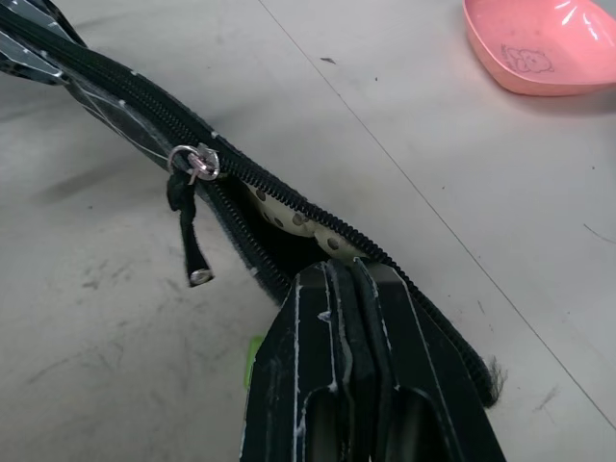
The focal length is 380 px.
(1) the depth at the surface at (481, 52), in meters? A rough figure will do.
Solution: Approximately 0.31 m.
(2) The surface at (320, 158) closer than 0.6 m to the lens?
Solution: yes
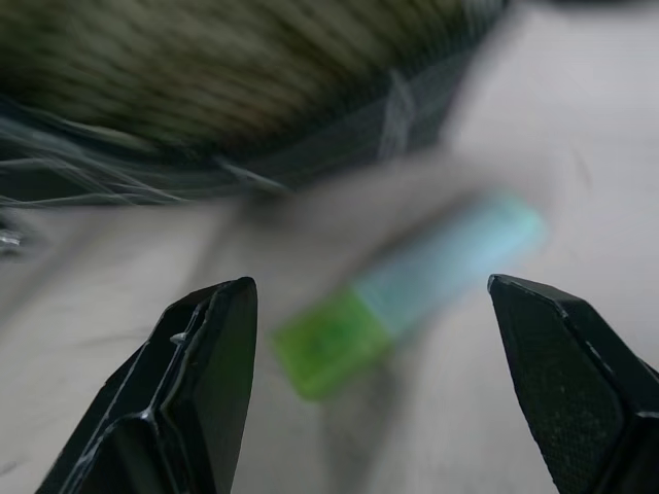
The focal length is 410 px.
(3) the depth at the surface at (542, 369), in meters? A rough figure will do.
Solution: Approximately 0.08 m.
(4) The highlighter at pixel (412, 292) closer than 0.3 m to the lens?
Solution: yes
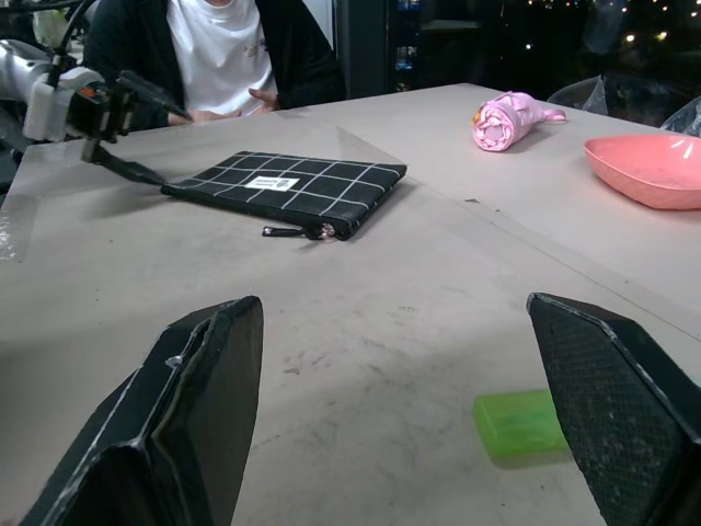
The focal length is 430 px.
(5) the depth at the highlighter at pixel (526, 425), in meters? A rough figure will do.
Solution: Approximately 0.18 m.
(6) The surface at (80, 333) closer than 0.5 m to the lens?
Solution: yes
